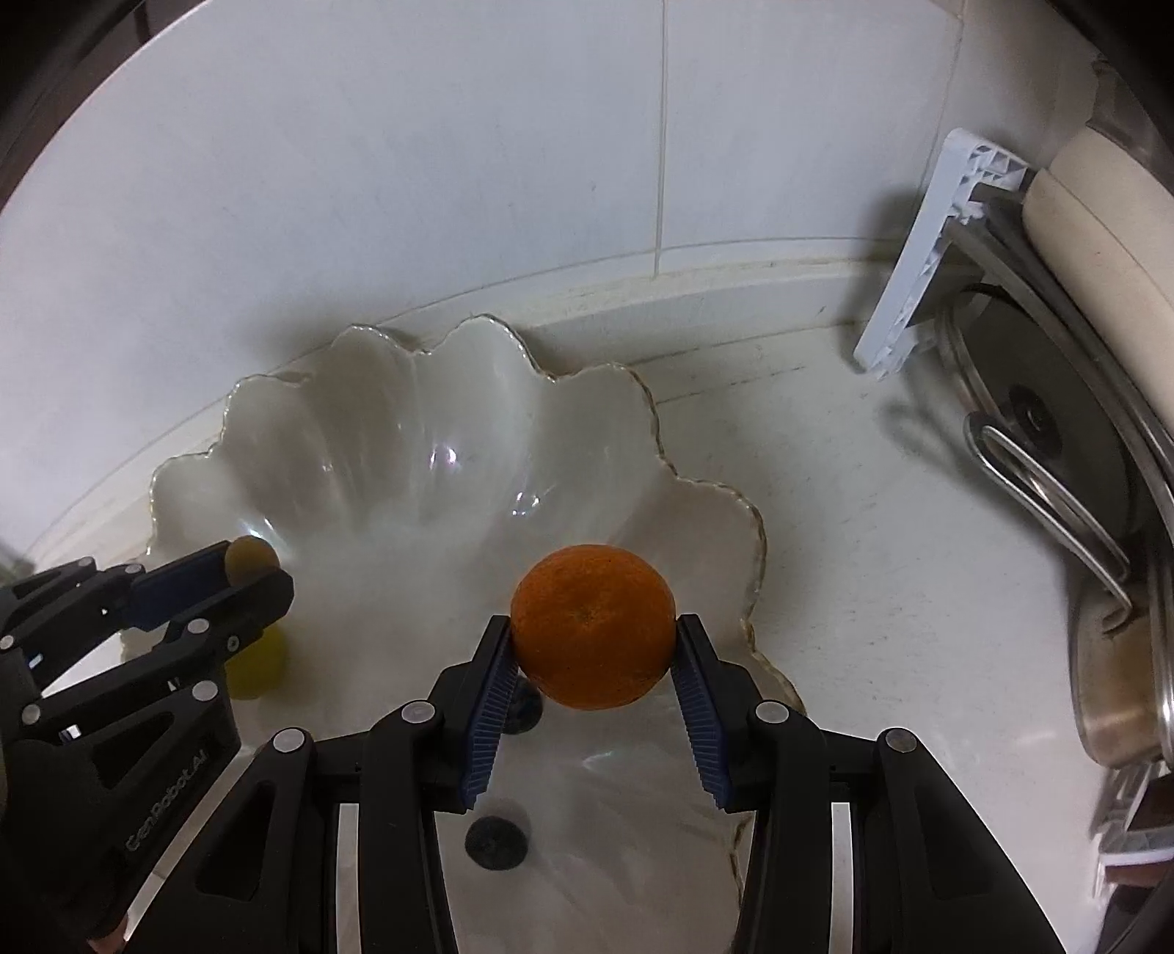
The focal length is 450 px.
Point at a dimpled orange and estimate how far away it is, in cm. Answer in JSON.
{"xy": [593, 614], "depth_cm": 10.3}
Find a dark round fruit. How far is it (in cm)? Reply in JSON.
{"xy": [495, 842], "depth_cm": 12.4}
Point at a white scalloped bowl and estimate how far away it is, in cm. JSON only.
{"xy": [405, 481], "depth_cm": 19.1}
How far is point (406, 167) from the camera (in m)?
0.124
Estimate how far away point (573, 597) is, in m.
0.106
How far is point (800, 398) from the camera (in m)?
0.230
